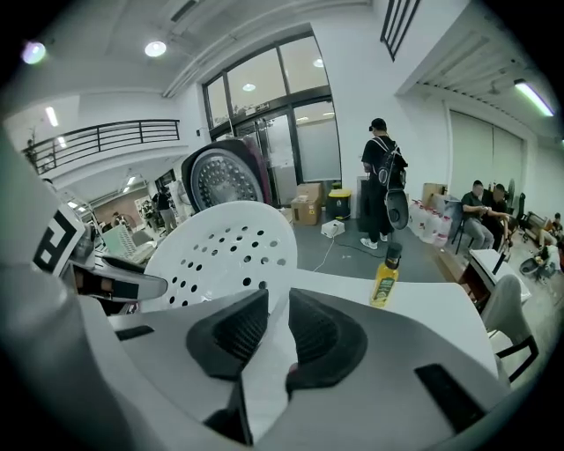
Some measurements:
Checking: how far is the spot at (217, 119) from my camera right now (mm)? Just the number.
3155

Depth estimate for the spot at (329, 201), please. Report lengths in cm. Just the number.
252.2

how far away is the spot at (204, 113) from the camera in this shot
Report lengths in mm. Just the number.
3056

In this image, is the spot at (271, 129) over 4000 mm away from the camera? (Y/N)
N.

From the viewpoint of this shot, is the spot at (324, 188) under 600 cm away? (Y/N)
Y.

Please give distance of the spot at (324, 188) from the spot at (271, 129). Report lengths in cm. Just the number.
187.4

